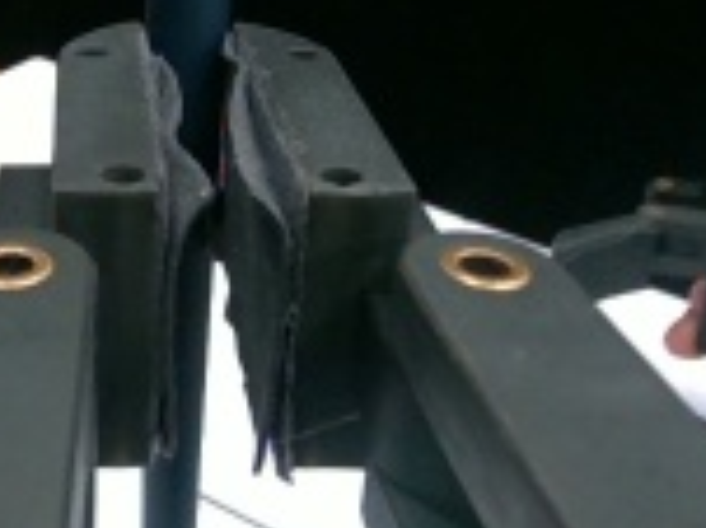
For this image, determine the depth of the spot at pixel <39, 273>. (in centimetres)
7.1 centimetres
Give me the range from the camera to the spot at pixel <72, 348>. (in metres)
0.065 metres
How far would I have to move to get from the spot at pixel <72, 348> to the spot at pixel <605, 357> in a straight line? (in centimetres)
3.5 centimetres
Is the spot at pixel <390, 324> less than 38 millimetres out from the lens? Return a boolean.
false
